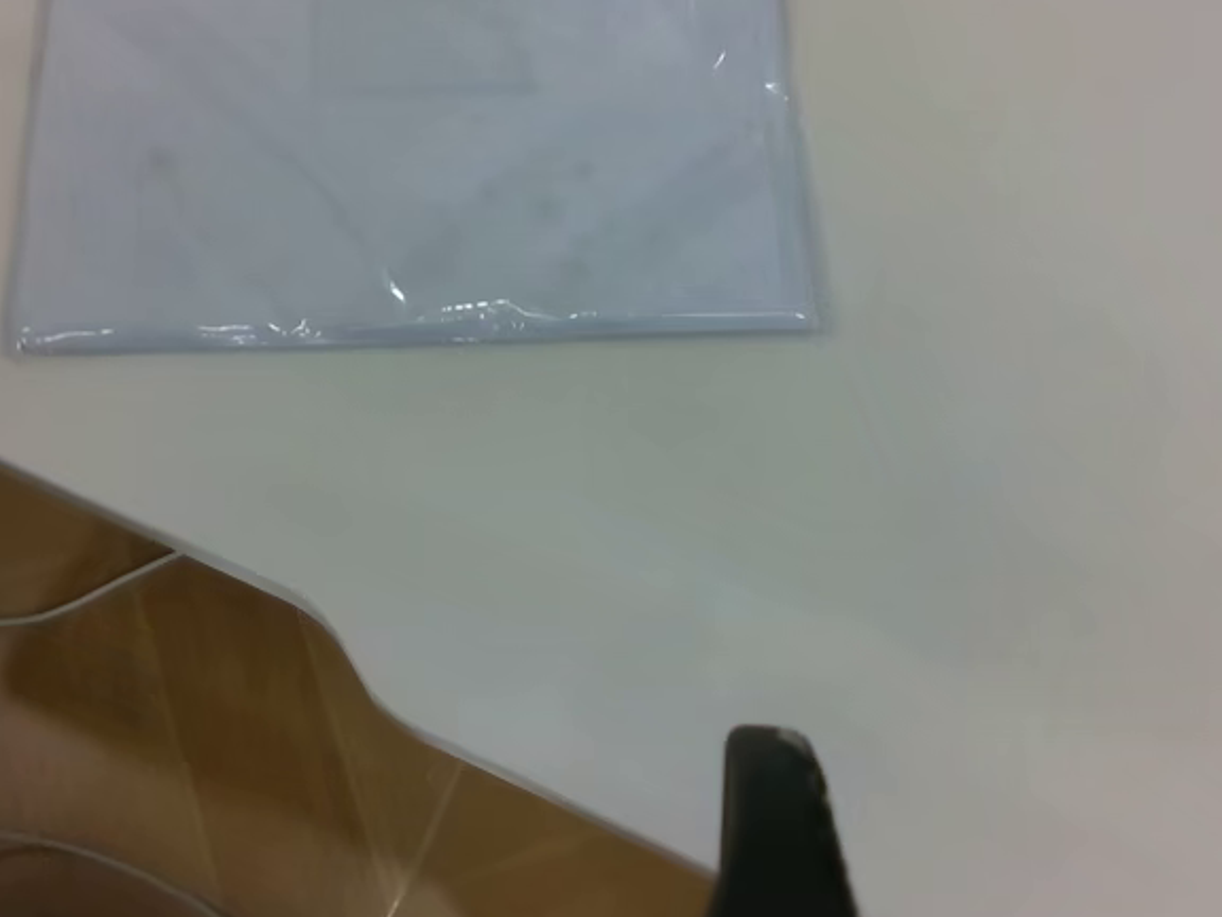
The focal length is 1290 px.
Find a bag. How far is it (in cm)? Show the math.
Location: (414, 134)
Endpoints: (26, 147), (800, 147)
Apparent span = 800 − 26 = 774 px
Real span ≈ 31.8 cm
Depth = focal length × real span / apparent span = 1290 × 31.8 / 774 = 53.0 cm
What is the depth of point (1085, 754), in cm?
44.8
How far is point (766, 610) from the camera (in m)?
0.46
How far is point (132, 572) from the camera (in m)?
1.35
